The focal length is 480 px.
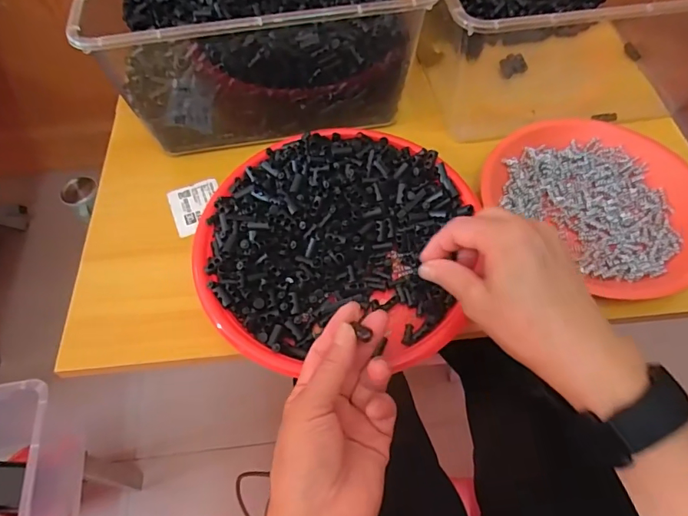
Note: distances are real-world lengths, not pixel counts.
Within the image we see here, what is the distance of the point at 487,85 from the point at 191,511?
809 mm

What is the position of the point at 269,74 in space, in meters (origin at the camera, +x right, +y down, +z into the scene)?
(-0.067, -0.165, 0.428)

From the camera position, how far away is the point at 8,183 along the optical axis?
1.10m

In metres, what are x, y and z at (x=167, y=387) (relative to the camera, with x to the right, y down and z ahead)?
(-0.327, 0.240, 0.887)

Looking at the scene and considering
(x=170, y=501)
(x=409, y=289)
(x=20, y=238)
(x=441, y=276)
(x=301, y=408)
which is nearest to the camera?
(x=301, y=408)

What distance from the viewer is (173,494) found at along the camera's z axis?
0.82 meters

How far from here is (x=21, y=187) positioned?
1.12 m

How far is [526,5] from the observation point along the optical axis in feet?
1.95

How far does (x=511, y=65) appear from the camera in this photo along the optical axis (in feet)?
1.79

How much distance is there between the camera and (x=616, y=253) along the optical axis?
41.1 centimetres

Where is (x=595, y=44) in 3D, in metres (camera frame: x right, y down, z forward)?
(0.300, -0.255, 0.570)

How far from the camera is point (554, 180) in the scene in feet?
1.49

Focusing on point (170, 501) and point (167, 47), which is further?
point (170, 501)

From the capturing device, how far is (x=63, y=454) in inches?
23.23

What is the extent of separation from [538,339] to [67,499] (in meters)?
0.59

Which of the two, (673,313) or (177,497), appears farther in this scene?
(177,497)

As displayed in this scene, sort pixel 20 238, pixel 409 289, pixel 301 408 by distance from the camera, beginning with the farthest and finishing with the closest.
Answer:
pixel 20 238 > pixel 409 289 > pixel 301 408

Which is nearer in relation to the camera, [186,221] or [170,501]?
[186,221]

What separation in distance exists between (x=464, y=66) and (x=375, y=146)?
0.665ft

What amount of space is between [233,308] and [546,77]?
0.42 meters

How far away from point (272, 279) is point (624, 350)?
249mm

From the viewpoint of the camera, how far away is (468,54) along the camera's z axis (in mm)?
561

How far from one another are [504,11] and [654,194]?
11.90 inches
